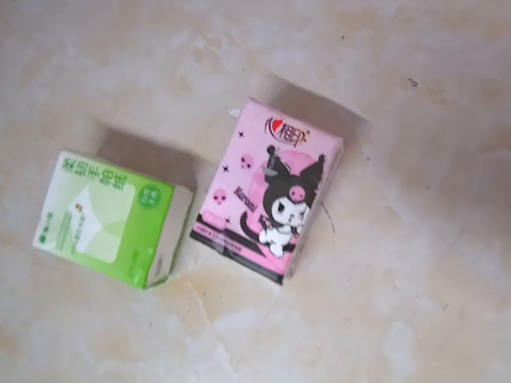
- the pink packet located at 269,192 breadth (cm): 5.2
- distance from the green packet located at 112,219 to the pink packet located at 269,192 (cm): 8.6
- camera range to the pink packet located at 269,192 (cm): 19.6
